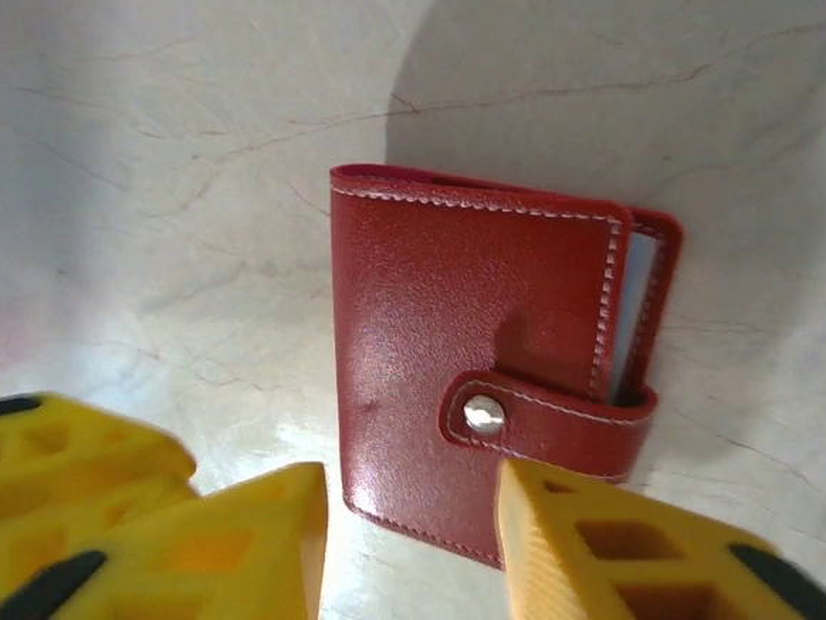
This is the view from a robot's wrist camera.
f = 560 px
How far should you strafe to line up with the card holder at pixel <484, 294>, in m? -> right 0.016
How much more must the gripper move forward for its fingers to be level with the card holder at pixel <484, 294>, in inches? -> 1.6
